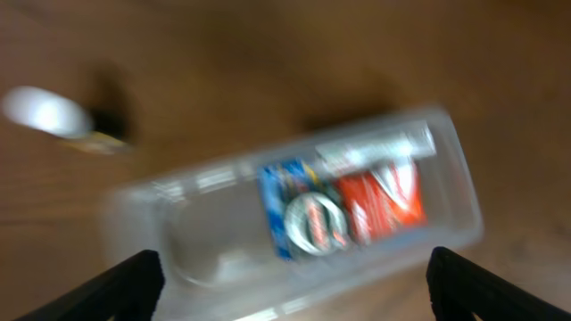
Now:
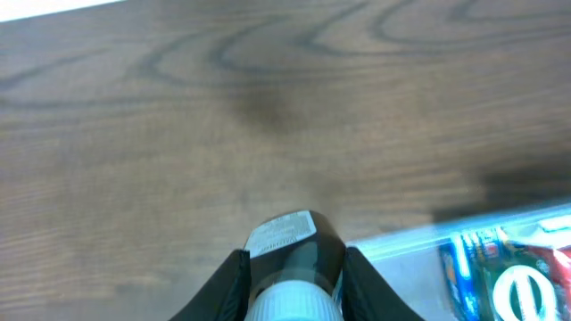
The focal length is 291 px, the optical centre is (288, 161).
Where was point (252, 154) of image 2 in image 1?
hidden
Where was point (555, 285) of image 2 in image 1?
[345, 211]
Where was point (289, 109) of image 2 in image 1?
[107, 61]
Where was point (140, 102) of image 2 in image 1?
out of view
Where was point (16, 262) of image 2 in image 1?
out of view
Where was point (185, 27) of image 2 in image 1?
out of view
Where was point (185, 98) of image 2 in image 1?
out of view
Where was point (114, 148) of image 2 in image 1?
out of view
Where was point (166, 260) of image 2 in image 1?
out of view
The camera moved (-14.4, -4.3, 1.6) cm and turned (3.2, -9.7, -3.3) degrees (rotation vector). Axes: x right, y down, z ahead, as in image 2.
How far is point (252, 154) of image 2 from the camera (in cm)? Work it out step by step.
Same point in image 1: hidden, so can't triangulate
Depth ≈ 34.2 cm
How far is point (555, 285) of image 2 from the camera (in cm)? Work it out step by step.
Same point in image 1: (345, 211)
Lens distortion: small
With the camera's turn undone = (345, 211) rotated by (-3.2, 9.7, 3.3) degrees = (396, 236)
Disparity in x = 396 - 555 = -159 px
Pixels from centre = 396 - 288 = 108 px
Depth = (focal length · move right - pixels from centre · move ahead) / disparity = (291 · (-14.4) - 108 · 1.6) / (-159) = (-4190.4 - 172.8) / (-159) = -4363.2 / (-159) = 27.4 cm
